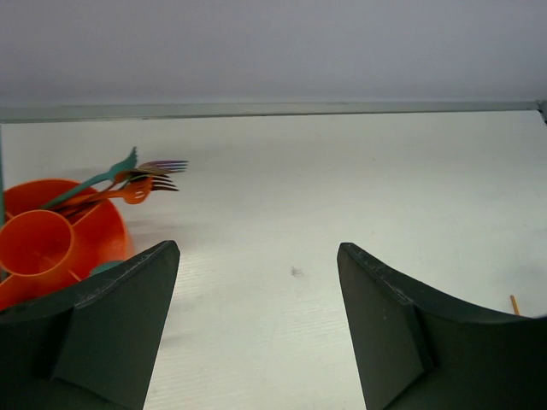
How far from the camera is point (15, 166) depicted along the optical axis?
0.428 meters

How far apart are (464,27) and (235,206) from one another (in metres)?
0.422

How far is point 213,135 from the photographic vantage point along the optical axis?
1.669ft

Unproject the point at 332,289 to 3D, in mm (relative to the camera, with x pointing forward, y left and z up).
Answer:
(462, -87, -110)

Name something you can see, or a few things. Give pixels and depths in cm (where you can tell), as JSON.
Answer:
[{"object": "orange spoon", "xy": [128, 193], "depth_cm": 30.3}, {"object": "rainbow-tinted metal fork", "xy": [162, 165]}, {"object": "teal plastic fork", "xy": [94, 178], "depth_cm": 33.1}, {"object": "small round orange-red plastic cup", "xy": [107, 240], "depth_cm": 36.2}]

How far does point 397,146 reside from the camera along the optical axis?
580 millimetres

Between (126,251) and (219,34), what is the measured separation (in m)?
0.286

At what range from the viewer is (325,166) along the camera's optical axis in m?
0.532

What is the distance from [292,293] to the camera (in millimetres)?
448

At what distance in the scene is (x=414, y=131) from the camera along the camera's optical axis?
603mm

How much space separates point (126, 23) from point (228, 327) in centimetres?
38.0

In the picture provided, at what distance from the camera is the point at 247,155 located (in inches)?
20.04

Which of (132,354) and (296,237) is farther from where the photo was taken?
(296,237)

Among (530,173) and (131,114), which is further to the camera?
(530,173)

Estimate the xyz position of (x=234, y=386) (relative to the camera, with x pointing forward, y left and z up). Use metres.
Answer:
(0.394, 0.042, -0.209)

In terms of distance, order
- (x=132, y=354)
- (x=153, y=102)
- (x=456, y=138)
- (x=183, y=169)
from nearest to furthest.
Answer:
(x=132, y=354)
(x=183, y=169)
(x=153, y=102)
(x=456, y=138)

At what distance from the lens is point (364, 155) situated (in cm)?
55.8

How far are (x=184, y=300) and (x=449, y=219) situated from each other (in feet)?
1.435
